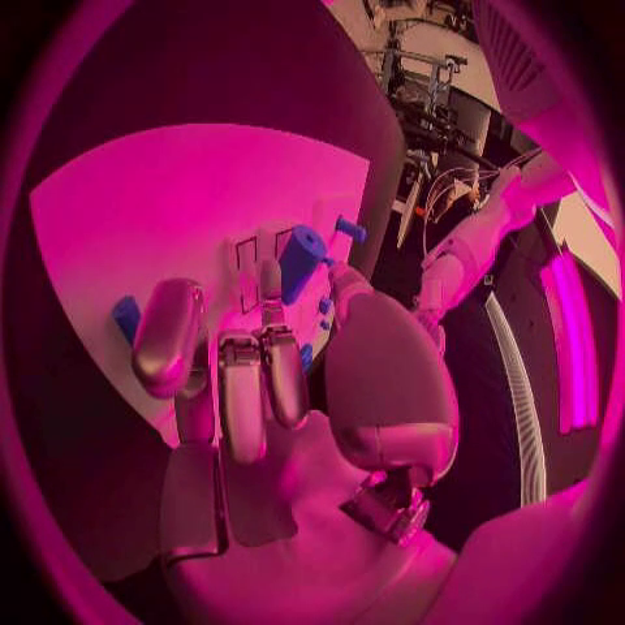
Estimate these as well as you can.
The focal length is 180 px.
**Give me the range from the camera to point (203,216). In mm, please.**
97 millimetres

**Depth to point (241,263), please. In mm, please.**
126 millimetres

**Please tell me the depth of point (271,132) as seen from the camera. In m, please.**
0.107 metres

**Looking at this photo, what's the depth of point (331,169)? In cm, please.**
18.8 centimetres

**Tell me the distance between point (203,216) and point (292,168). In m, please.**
0.088 metres

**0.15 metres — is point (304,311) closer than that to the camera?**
no

